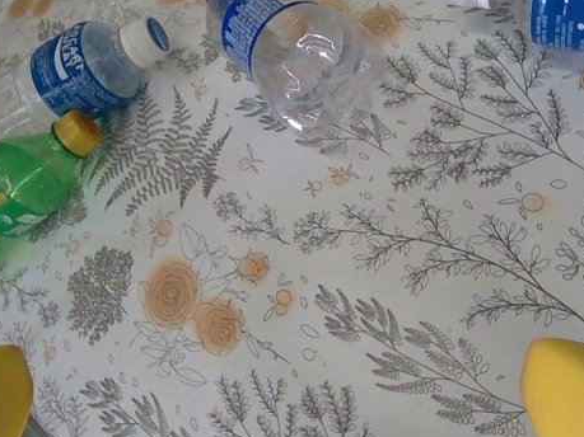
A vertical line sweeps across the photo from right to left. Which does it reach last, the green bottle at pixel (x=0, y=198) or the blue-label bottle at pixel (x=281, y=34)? The green bottle
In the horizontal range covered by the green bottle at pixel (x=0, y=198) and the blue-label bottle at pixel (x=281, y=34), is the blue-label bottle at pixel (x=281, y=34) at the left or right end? Right
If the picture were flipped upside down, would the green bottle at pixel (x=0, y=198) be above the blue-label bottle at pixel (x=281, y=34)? Yes
